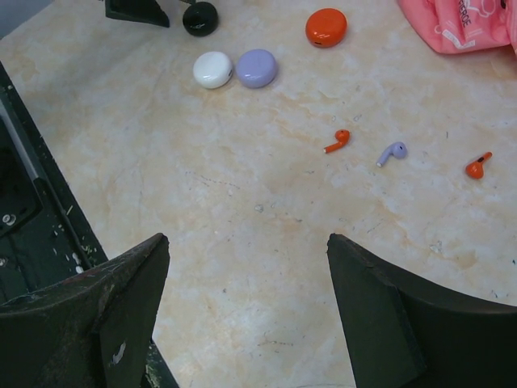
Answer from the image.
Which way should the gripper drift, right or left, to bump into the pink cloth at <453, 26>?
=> Right.
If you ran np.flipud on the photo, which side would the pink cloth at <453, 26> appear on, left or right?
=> Right.
